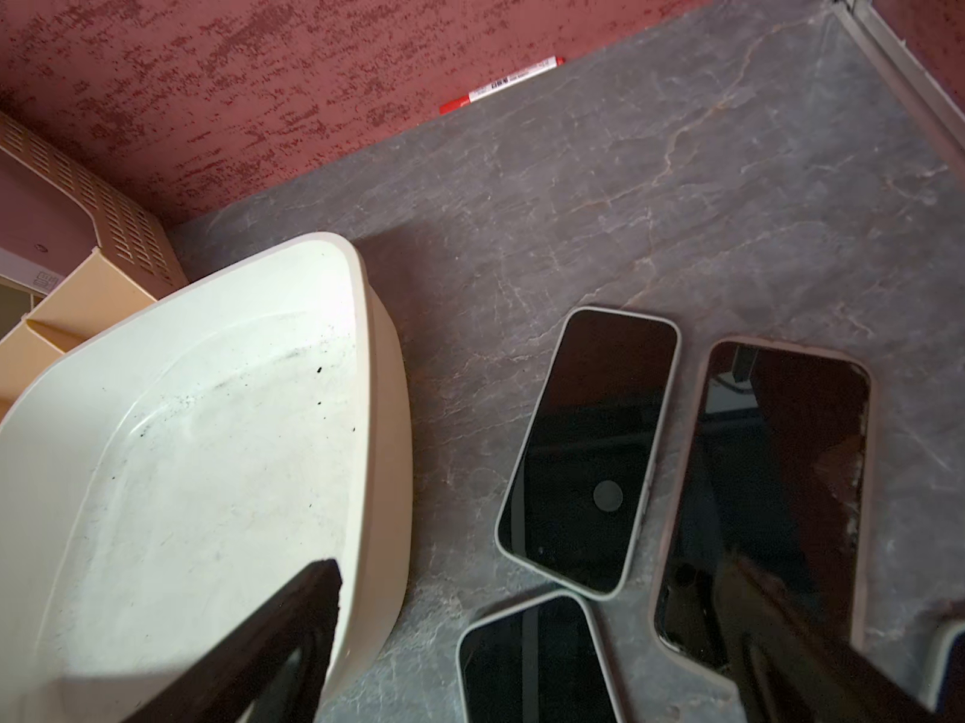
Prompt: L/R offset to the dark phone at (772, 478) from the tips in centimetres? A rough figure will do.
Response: Right 12 centimeters.

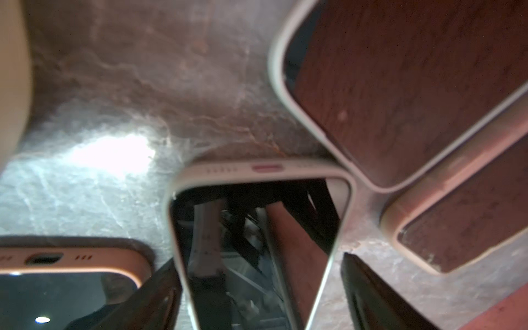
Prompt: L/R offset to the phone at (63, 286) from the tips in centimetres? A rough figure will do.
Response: Left 9 centimeters.

